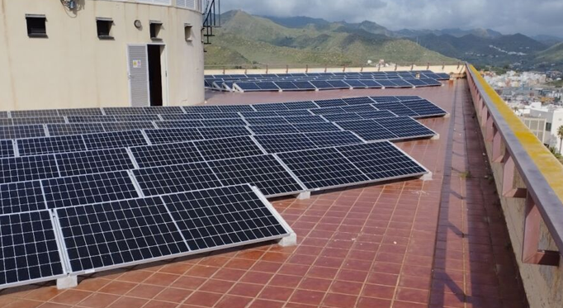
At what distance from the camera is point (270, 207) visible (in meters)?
6.59

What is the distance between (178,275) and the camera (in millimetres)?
5518

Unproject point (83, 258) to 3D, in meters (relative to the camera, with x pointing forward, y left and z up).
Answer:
(5.20, 2.12, -1.13)

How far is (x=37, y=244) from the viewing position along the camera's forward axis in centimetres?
520

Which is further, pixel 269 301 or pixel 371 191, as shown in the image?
pixel 371 191

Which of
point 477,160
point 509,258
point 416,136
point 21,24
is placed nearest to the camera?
point 509,258

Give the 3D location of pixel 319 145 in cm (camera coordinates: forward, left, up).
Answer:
(1005, -78, 17)

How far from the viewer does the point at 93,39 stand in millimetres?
16367

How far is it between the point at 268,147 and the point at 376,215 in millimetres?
2972

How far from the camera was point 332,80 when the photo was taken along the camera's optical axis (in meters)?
31.4

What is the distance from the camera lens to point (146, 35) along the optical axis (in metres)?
17.5

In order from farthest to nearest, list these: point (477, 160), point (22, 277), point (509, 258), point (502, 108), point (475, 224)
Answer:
point (477, 160) > point (502, 108) > point (475, 224) > point (509, 258) > point (22, 277)

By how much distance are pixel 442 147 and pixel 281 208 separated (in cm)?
614

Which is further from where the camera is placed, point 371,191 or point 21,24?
point 21,24

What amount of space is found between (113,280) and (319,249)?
2.49m

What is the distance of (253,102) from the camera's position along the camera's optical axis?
23.0 m

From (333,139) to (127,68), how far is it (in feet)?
32.0

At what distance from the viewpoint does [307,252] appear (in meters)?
6.12

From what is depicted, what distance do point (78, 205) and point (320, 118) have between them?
932 cm

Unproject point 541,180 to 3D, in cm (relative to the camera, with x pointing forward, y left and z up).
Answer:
(351, -182, -19)

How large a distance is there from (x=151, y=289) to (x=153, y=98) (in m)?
15.4

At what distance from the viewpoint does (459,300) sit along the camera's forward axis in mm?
4849

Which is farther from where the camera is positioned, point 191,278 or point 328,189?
point 328,189
